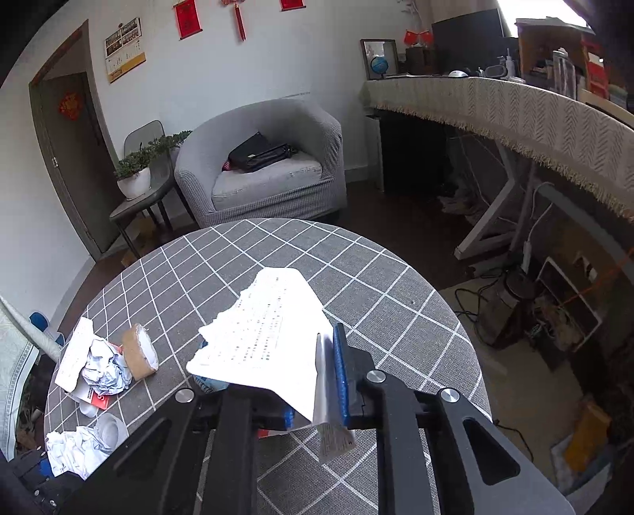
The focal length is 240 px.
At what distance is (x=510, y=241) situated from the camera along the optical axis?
837 mm

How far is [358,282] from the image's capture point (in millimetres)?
206

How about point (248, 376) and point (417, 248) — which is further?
point (417, 248)

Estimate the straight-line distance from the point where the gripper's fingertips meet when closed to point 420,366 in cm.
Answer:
7.3

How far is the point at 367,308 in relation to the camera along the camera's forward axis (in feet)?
0.601

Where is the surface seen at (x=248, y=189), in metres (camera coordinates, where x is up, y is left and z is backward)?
(0.311, 0.273, -0.920)

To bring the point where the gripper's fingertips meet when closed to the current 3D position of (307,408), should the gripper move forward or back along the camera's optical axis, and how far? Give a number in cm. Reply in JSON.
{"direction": "back", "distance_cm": 5.8}

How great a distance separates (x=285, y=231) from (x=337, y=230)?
6.2 centimetres

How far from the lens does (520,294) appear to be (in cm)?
46.3

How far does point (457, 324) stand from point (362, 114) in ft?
5.133

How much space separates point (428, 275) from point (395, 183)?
2.427 feet

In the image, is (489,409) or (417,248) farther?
(417,248)

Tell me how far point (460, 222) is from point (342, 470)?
128.7cm

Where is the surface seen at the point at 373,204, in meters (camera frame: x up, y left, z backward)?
(0.363, -0.333, -1.347)

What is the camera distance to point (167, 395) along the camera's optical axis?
0.483ft

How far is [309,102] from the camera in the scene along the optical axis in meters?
1.019

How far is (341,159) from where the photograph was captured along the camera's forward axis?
95.3cm

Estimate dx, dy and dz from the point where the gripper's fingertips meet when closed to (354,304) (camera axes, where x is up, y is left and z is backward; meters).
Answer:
(0.007, -0.029, -0.060)

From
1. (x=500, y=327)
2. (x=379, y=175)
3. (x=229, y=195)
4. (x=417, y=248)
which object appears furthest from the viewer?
(x=379, y=175)

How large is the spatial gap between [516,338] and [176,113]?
1.952 m

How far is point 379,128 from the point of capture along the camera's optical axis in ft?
3.779

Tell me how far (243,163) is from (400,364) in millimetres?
1121

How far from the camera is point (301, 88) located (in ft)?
3.846

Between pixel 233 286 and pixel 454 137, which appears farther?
pixel 454 137

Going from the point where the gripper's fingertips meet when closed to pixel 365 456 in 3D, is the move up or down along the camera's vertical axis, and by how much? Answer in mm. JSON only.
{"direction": "down", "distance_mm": 69}

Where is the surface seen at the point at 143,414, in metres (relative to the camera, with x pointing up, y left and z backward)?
(-0.120, 0.141, -0.133)

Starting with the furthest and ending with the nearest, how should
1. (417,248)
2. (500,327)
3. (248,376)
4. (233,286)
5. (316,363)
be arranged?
1. (417,248)
2. (500,327)
3. (233,286)
4. (316,363)
5. (248,376)
